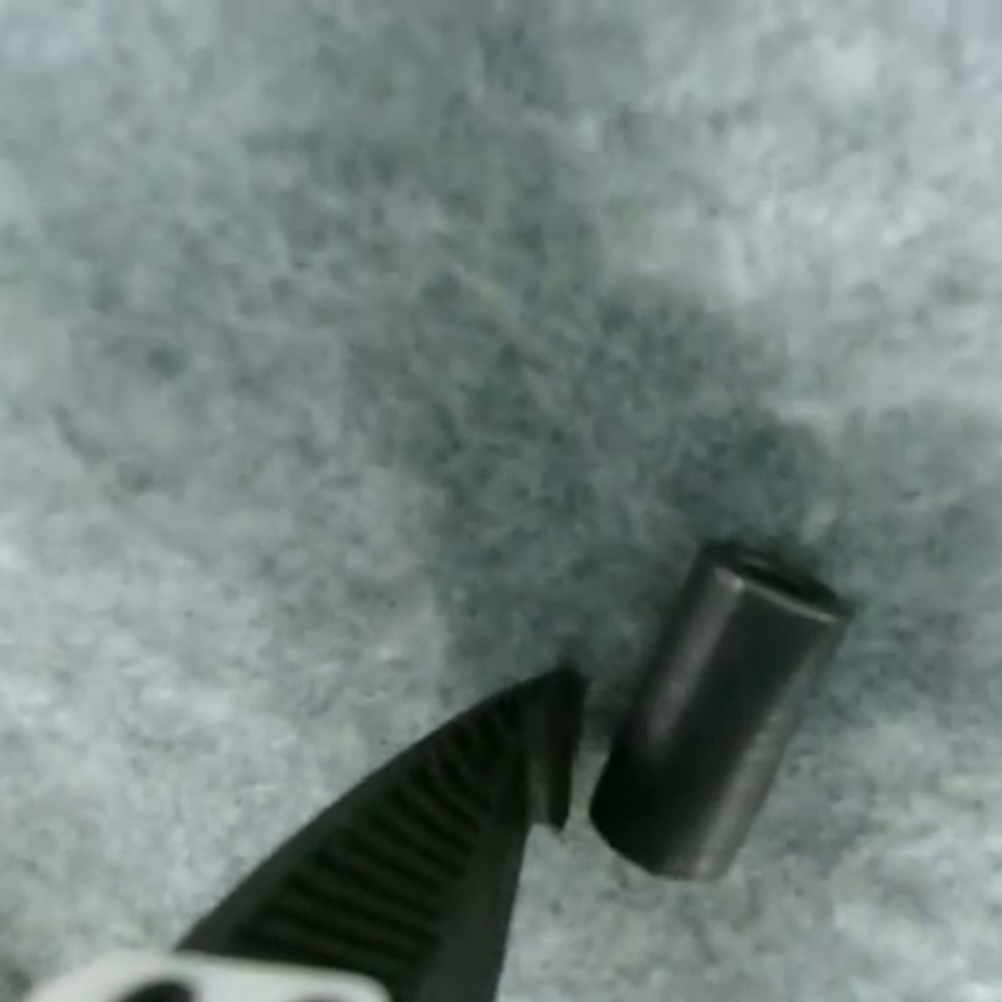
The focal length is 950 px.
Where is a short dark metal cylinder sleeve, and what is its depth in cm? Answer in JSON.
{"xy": [721, 708], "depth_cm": 10.3}
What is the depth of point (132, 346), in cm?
11.2
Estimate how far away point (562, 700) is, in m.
0.113
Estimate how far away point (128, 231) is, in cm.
10.9
